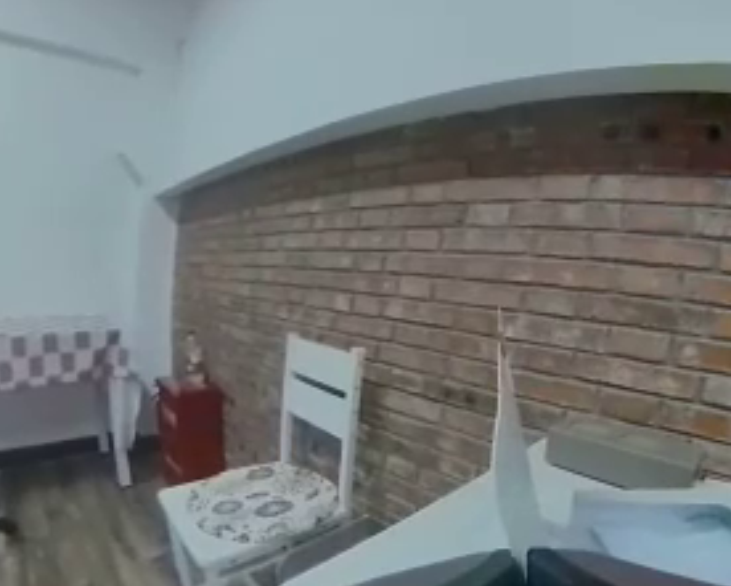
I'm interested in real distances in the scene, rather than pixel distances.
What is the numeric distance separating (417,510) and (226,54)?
6.516ft

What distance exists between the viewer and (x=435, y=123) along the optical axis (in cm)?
100.7

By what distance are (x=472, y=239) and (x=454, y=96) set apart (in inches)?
12.37

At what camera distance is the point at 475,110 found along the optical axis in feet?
2.815

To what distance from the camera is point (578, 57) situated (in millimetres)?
590

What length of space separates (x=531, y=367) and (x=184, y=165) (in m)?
1.900

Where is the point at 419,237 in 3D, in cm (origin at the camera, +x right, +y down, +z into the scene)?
(13.1, -14.1, 101.6)

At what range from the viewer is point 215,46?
1.944m

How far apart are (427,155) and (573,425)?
747mm

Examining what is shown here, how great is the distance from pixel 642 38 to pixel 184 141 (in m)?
2.073

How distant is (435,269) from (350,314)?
33.2 cm

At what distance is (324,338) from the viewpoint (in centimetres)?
129.1

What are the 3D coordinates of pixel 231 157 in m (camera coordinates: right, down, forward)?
(-0.510, -0.497, 1.562)

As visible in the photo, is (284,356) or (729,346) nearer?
(729,346)

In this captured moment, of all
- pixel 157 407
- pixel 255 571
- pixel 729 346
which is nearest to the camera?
pixel 729 346

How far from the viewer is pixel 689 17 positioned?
17.48 inches

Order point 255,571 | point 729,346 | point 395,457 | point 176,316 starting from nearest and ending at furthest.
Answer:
point 729,346
point 255,571
point 395,457
point 176,316

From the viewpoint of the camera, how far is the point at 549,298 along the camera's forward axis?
737 millimetres

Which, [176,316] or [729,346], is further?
[176,316]

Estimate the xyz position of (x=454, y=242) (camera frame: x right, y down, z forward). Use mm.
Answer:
(201, -121, 931)

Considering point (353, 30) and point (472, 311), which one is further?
point (353, 30)

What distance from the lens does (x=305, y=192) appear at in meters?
1.426

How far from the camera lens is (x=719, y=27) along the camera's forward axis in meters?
0.408
